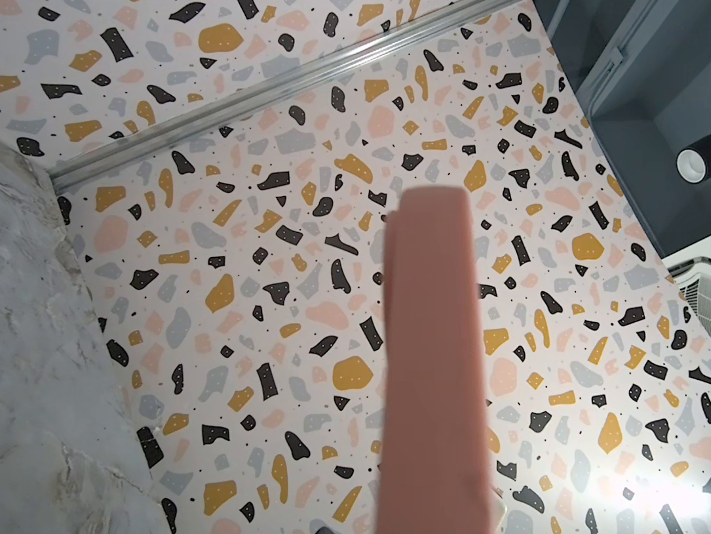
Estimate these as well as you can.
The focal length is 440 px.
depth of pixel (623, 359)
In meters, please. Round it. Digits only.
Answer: 0.74
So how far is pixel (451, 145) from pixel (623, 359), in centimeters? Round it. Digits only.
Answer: 50
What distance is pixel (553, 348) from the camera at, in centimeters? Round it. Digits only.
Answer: 75
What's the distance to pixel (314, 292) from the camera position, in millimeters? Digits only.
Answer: 789
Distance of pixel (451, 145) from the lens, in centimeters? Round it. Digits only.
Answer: 84
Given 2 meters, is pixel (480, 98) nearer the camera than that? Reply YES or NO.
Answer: YES
